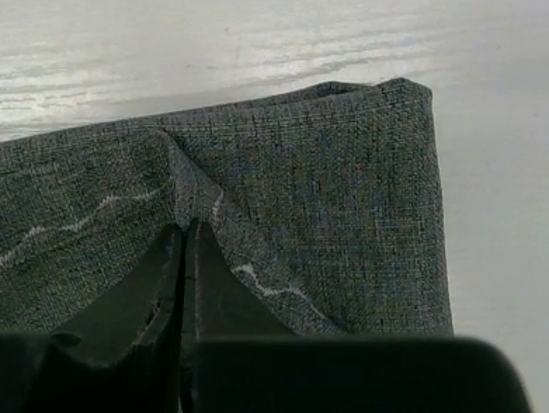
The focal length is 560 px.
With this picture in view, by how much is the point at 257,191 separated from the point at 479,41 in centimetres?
8.7

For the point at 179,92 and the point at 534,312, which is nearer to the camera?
the point at 179,92

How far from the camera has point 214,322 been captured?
3.29 inches

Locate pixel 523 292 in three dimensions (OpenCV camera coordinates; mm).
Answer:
(83, 29, 200)

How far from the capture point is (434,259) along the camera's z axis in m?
0.177

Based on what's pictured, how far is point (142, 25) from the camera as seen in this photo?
16.3 cm

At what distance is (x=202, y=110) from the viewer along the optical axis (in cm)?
16.3

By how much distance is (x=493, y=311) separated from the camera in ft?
0.653

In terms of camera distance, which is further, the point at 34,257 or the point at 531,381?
the point at 531,381

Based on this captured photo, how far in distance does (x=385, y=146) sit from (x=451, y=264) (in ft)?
0.172

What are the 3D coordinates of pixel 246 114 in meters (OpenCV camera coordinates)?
(-0.008, -0.027, 0.161)

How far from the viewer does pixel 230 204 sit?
6.37 inches

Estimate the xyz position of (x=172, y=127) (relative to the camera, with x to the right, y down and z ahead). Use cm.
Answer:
(-3.0, -2.3, 16.0)

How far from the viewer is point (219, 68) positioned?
0.169 meters

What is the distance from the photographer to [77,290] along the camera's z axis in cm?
16.9

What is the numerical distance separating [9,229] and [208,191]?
0.199 ft

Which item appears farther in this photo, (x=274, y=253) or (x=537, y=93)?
(x=537, y=93)

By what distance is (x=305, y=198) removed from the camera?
167 millimetres

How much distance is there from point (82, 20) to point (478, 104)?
128mm

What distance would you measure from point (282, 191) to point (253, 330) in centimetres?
8.8

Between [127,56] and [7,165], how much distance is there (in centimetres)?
4.8
